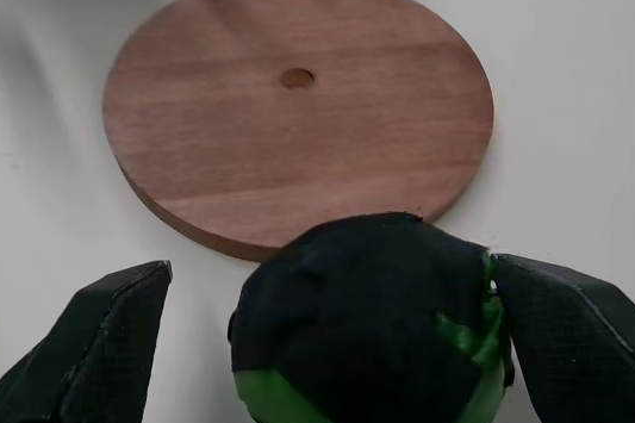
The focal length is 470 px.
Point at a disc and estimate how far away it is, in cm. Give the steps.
Position in the image: (280, 105)
Opposite edges: (113, 150), (481, 66)
Apparent size = √((481 − 113)² + (150 − 66)²) = 377 px
Actual size ≈ 14.2 cm
Depth = focal length × actual size / apparent size = 470 × 14.2 / 377 = 17.7 cm
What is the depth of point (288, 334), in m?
0.09
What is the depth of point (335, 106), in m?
0.17
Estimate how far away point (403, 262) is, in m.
0.08
